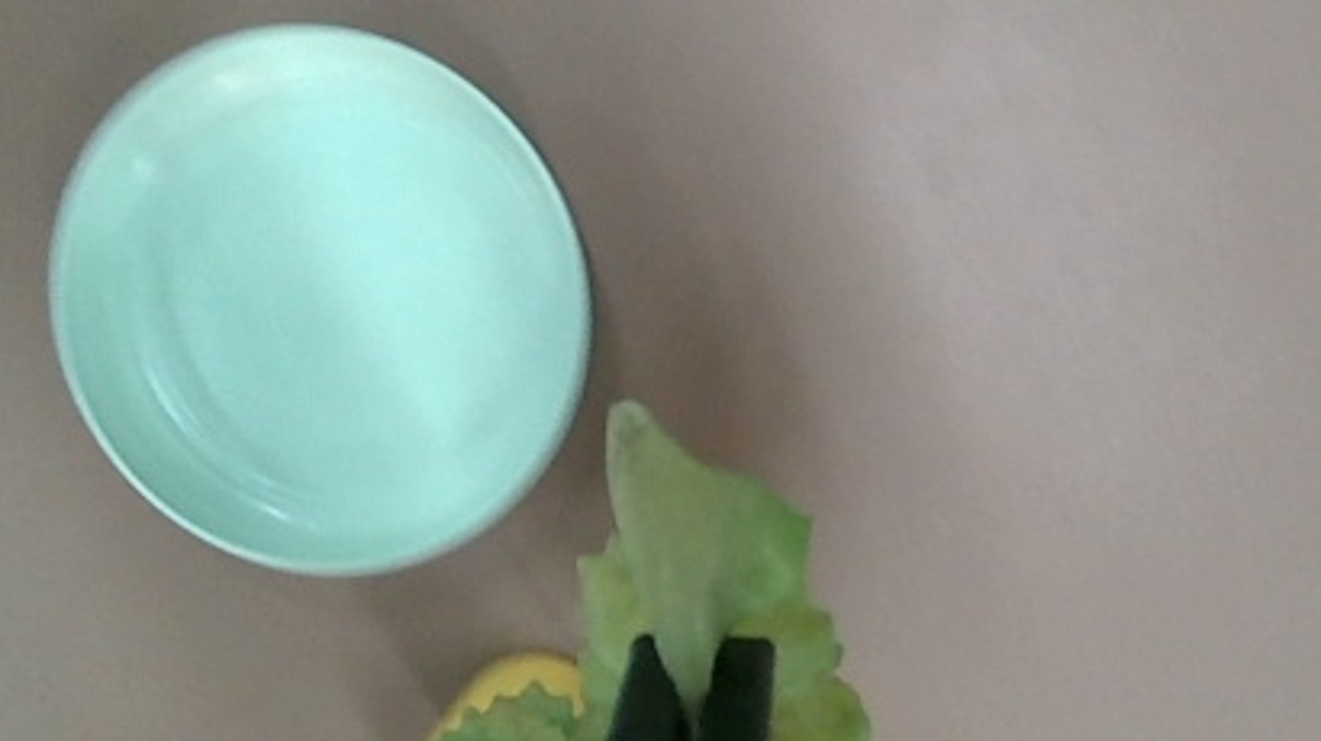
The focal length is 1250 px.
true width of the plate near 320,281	0.198 m
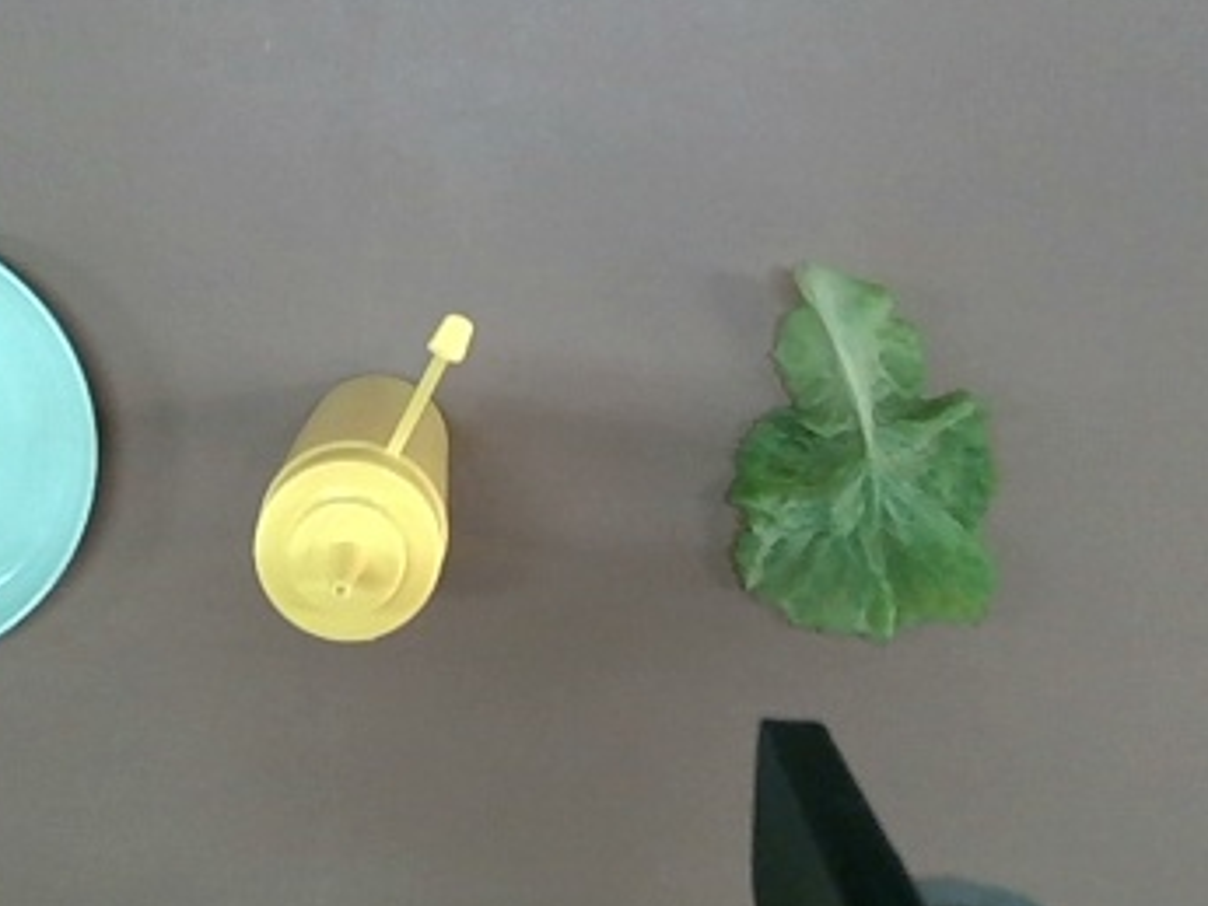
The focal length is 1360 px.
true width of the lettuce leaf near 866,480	0.105 m
